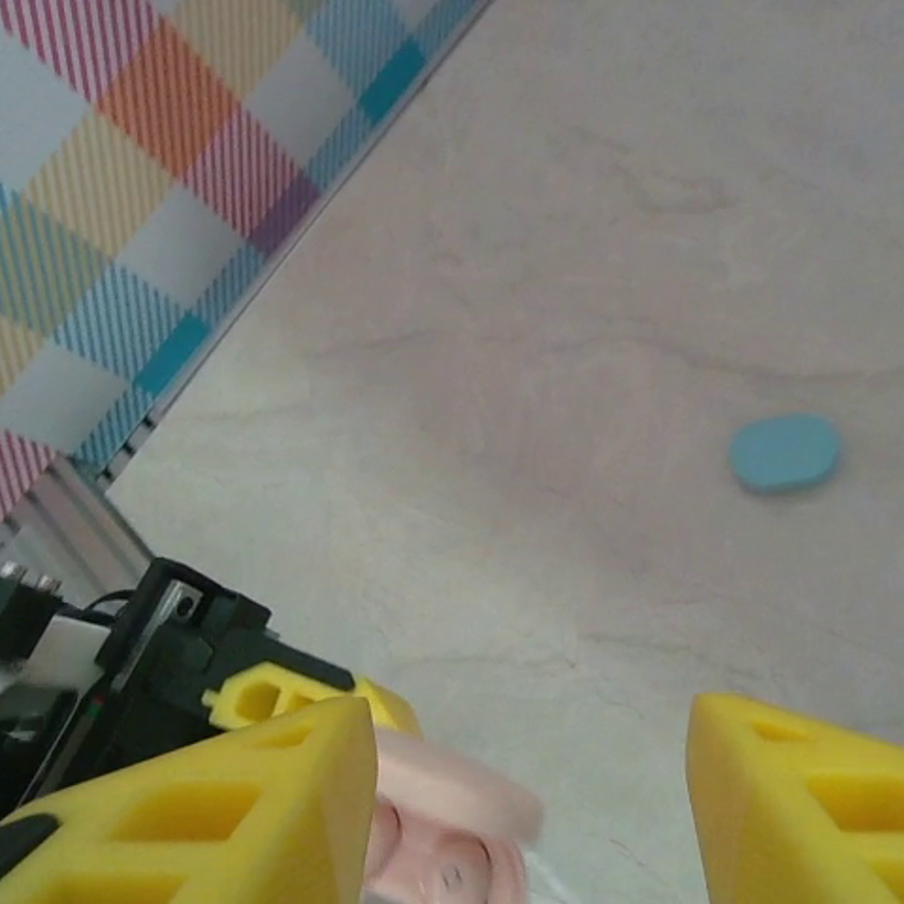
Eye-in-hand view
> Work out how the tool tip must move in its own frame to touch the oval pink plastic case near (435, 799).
Left: 1.8 centimeters / down: 5.6 centimeters / forward: 3.5 centimeters
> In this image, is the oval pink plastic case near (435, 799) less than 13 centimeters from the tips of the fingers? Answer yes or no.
Yes
